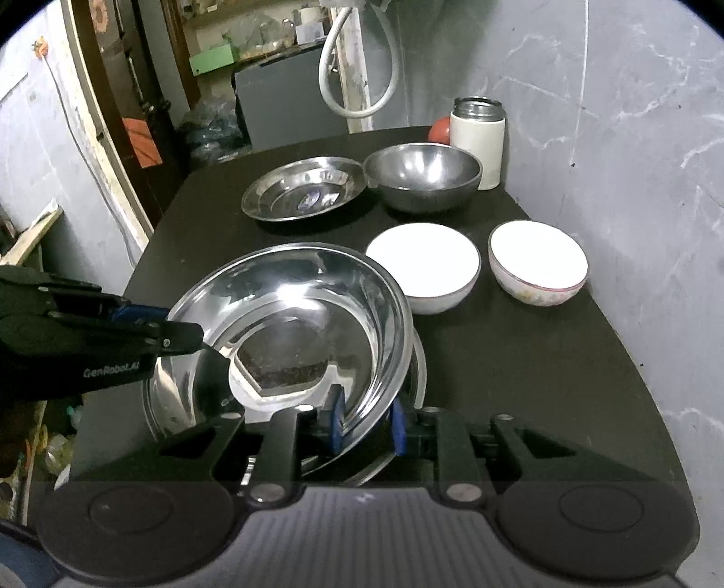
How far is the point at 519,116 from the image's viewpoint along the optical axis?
0.29 metres

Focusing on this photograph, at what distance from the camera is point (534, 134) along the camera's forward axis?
0.28m

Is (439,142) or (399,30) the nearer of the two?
(439,142)

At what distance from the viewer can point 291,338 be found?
0.21 metres

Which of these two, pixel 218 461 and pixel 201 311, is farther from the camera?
pixel 201 311

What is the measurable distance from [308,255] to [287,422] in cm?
14.0

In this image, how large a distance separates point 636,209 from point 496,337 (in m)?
0.15

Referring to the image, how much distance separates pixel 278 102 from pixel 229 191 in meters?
0.73

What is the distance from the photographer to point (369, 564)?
0.04 m

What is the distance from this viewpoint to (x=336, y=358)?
190 mm

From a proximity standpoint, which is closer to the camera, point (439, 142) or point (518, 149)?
point (518, 149)

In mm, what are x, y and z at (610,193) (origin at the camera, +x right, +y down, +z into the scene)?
(188, -95, 201)

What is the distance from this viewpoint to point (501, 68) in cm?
28.5

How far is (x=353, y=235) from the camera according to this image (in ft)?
1.10

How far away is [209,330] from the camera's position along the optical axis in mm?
203

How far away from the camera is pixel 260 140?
1058mm

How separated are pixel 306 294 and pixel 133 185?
3.144 ft

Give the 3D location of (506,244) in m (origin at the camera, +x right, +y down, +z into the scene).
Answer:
(0.110, -0.057, 0.250)

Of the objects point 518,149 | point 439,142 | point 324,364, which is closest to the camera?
point 324,364

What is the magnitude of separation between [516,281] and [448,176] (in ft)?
0.57

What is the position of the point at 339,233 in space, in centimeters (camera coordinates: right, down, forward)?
(-3.1, -8.6, 34.1)

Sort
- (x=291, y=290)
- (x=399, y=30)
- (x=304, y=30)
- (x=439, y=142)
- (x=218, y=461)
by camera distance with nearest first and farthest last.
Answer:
(x=218, y=461) < (x=291, y=290) < (x=439, y=142) < (x=399, y=30) < (x=304, y=30)

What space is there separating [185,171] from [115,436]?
5.078ft
